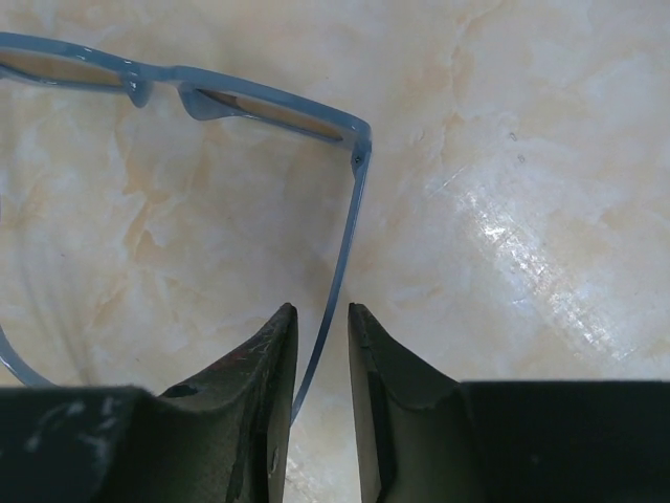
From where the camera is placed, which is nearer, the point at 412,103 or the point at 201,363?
the point at 412,103

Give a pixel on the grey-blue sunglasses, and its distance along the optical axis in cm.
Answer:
[262, 105], 15.5 cm

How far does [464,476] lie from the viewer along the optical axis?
0.04 m

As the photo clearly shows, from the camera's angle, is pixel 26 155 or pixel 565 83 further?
pixel 26 155

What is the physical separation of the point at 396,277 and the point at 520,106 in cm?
7.7

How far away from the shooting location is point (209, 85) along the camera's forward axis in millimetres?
157

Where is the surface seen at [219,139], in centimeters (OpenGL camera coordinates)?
(-4.5, 4.5, -15.9)

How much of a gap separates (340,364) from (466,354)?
50 millimetres

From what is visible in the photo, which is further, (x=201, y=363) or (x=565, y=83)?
(x=201, y=363)

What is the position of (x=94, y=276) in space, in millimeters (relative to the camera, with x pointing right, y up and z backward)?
(-102, -9, -172)

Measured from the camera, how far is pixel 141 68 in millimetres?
159

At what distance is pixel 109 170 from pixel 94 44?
0.160 ft

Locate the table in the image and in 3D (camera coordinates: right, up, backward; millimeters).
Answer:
(544, 210), at (77, 16, -150)

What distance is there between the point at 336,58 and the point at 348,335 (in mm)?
106

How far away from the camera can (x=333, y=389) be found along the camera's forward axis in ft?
0.55

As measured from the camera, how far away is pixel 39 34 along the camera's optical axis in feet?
0.53

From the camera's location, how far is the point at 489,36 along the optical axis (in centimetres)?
14.5

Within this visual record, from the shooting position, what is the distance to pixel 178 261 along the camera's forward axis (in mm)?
168

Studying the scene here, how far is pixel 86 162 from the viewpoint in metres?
0.17
